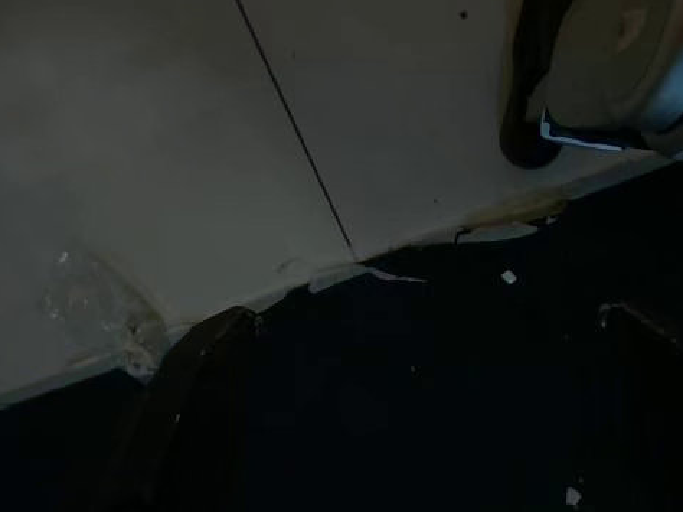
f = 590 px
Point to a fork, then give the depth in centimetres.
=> Can't see any fork
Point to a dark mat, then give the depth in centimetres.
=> x=503, y=411, 68.9 centimeters
